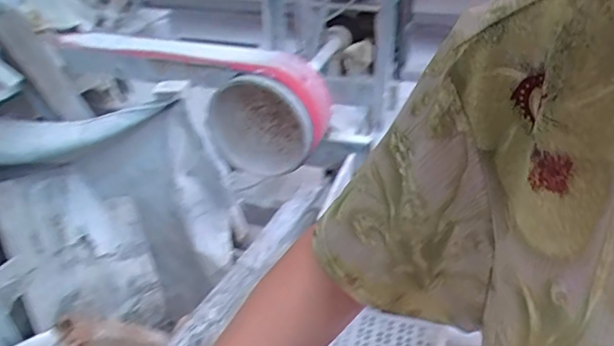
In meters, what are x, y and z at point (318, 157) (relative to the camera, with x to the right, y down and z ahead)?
(0.035, -0.046, 1.478)

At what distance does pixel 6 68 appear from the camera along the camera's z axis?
105.6cm

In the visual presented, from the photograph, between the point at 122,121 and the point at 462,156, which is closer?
the point at 462,156

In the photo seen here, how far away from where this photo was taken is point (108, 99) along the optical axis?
1531 mm

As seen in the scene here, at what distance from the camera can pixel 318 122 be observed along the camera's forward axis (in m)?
1.26

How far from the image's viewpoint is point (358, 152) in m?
1.54

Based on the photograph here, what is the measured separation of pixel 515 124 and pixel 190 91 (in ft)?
3.31

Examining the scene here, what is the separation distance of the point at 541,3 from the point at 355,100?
5.299ft

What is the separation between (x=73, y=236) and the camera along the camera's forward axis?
119.9 cm

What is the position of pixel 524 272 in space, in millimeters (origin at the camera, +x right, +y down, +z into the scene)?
(81, 37, 182)

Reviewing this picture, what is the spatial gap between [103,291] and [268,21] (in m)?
0.98

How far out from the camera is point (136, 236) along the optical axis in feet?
4.17

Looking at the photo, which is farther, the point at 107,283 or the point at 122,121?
the point at 107,283

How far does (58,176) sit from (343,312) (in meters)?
0.98

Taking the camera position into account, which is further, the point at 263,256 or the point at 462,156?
the point at 263,256

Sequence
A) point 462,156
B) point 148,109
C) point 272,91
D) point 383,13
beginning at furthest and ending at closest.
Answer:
point 383,13 > point 272,91 > point 148,109 > point 462,156

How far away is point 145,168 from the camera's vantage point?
1.19 m

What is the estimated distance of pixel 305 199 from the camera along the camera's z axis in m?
1.33

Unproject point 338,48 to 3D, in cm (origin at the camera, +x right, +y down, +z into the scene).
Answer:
(11.1, -43.6, 171.8)

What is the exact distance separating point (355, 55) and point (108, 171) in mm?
967

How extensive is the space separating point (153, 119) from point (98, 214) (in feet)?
1.01

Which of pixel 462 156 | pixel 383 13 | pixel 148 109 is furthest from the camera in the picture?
pixel 383 13

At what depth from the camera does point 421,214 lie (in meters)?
0.25
